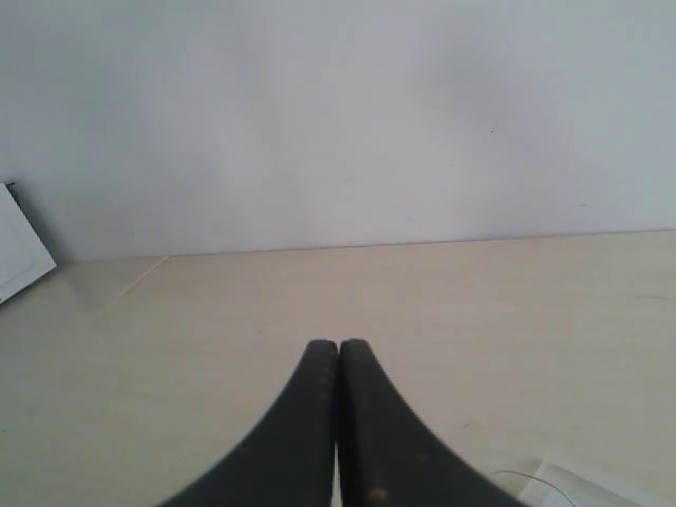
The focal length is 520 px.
What is the distance between the camera and the spot at pixel (x=633, y=281), in cm? Digits only.
58.9
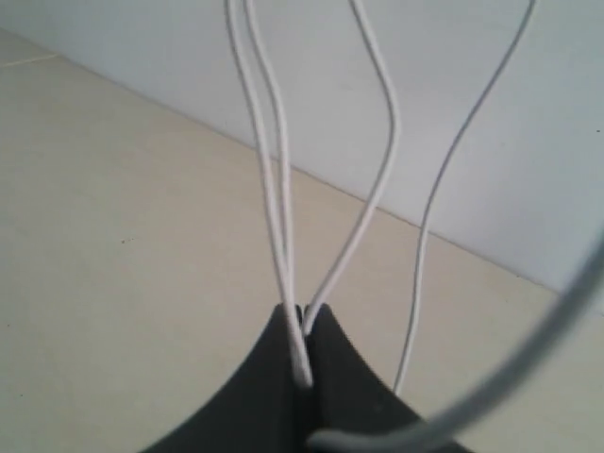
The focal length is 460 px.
What is the distance between the camera and the spot at pixel (x=374, y=298), in cm? Digits only.
41.5
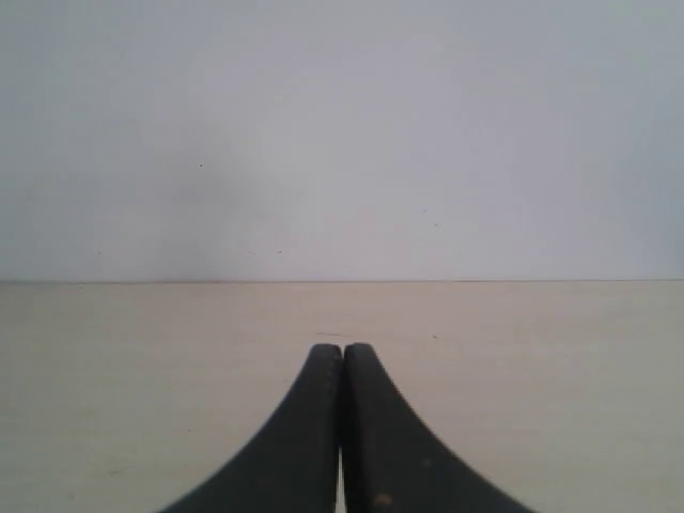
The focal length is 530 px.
What is the distance between the camera and the spot at pixel (x=406, y=338), in cm? Digits only.
57.2
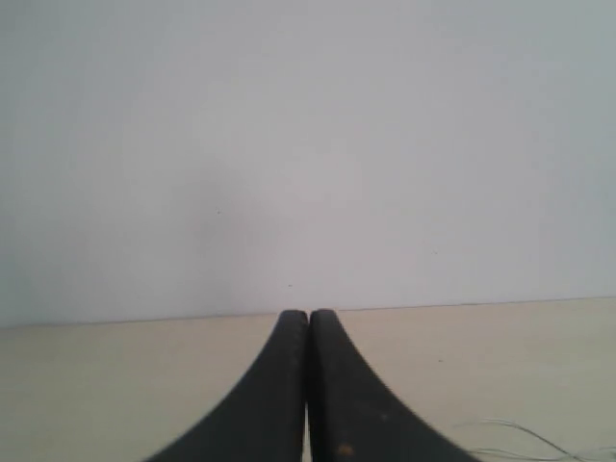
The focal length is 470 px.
What is the distance between the camera and the spot at pixel (x=528, y=300), in cm? Digits only.
68.0
